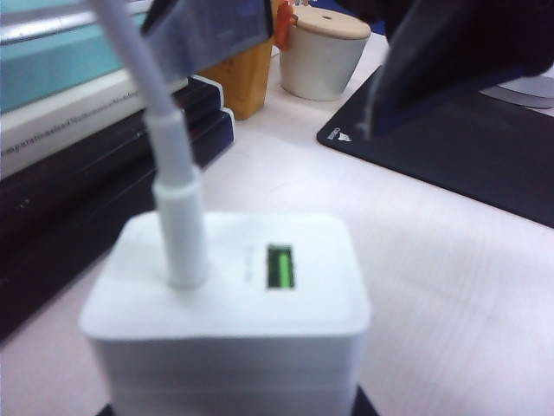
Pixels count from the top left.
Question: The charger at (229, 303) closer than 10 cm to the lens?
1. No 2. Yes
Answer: 2.

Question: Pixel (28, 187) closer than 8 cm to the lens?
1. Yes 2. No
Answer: 2.

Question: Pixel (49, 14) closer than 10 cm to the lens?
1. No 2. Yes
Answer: 1.

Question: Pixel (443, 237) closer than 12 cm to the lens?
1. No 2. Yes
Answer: 1.

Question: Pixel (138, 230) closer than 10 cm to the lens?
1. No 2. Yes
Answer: 2.

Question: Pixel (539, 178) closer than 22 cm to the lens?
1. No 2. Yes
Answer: 1.

